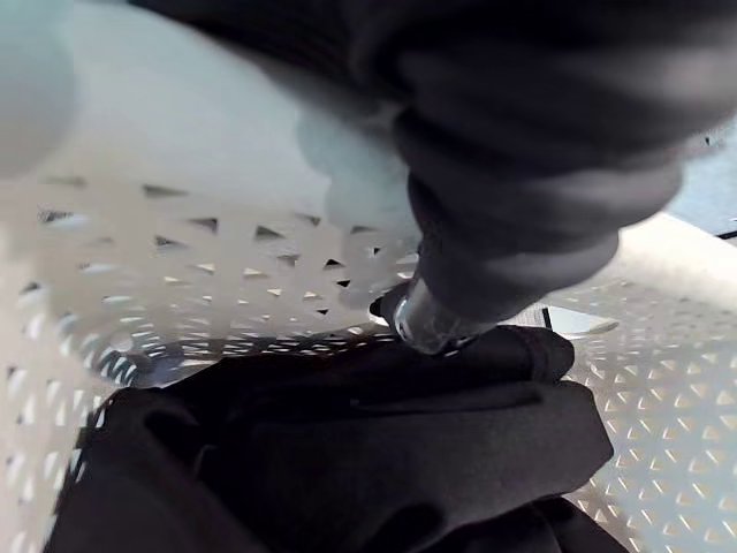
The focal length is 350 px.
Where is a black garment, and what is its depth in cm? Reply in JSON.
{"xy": [344, 461], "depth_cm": 12.0}
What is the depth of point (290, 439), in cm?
13.1
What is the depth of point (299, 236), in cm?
8.8
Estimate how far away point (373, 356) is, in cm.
15.6
